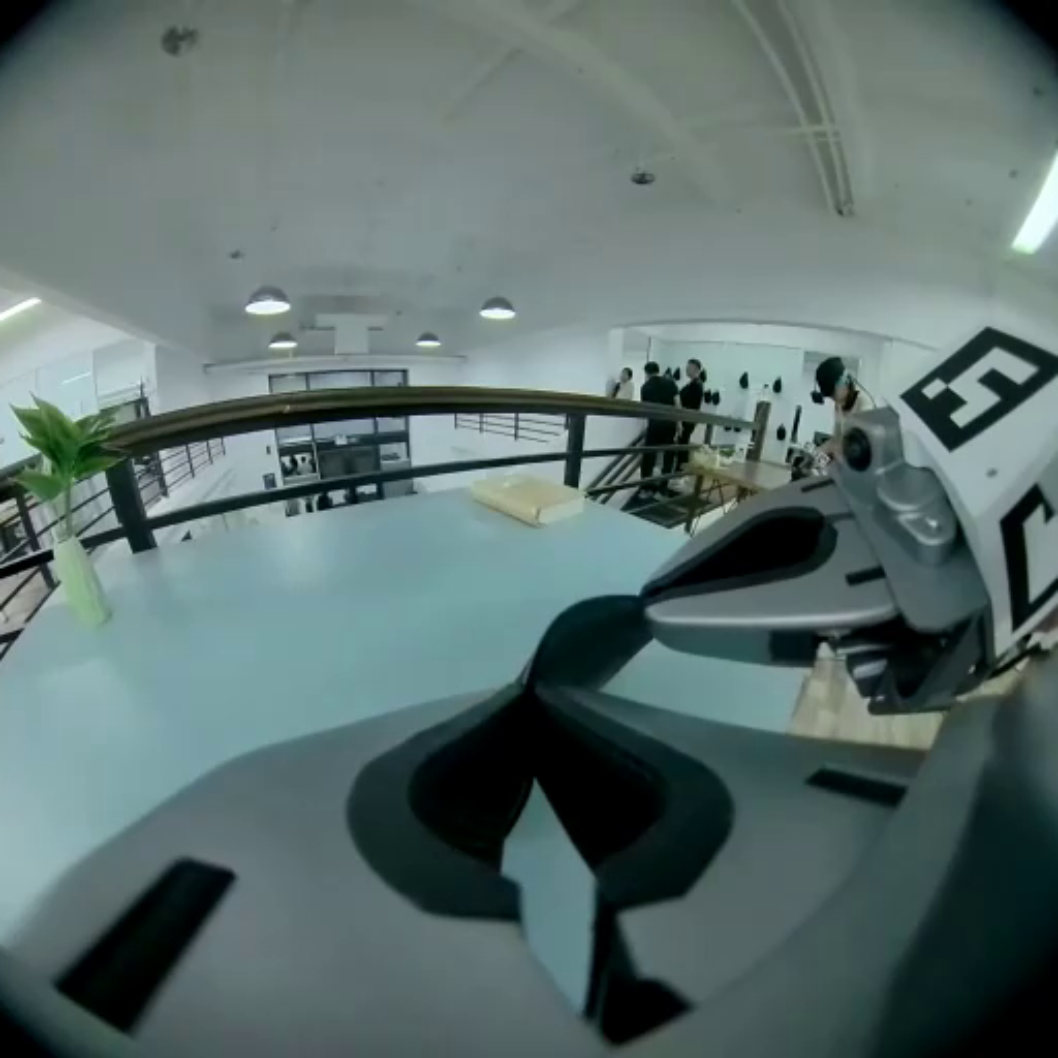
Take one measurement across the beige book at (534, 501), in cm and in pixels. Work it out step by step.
Physical span ≈ 24.5 cm
Endpoints: (471, 486), (578, 512)
Span in pixels = √((578 - 471)² + (512 - 486)²) = 110 px
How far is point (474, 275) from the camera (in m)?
4.16
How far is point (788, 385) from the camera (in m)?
3.59
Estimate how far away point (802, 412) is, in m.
3.57
